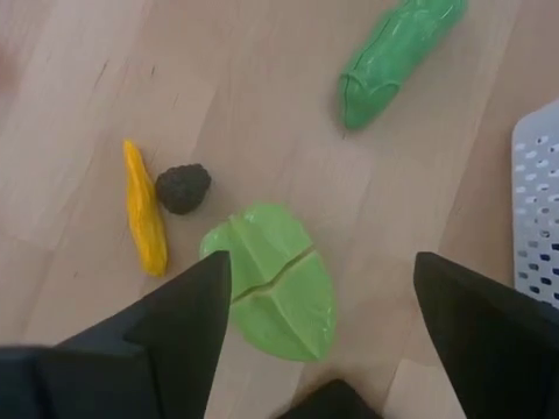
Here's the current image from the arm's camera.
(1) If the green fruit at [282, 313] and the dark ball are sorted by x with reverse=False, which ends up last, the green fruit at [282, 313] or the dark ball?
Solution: the green fruit
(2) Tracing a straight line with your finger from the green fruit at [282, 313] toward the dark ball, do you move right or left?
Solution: left
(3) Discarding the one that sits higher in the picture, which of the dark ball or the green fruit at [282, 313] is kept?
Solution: the green fruit
